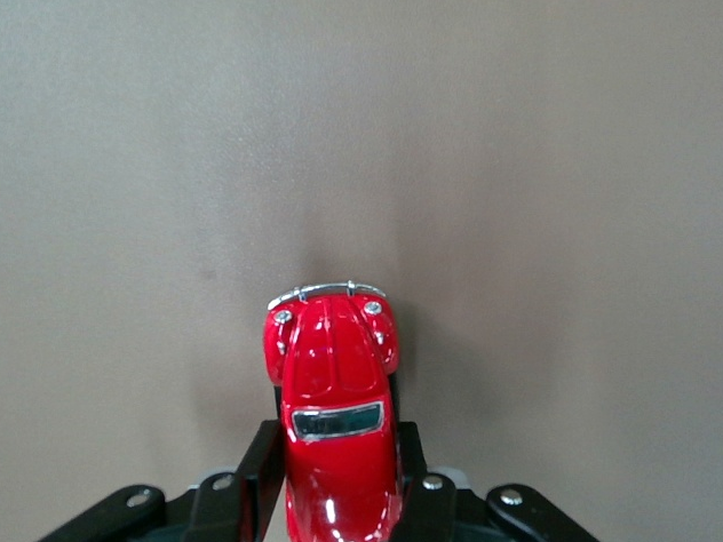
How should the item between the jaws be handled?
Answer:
It should be held gently but firmly by its sides to avoid scratching its glossy finish.
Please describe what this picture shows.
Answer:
The picture shows a shiny red toy car positioned between the black jaws of a gripper, against a plain grey surface.
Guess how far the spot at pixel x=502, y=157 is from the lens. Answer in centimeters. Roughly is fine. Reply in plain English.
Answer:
Somewhere near 16 cm.
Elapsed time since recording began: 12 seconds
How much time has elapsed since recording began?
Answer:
The elapsed time since recording began is 12 seconds.
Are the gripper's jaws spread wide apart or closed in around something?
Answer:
The jaws are closed in around an object.
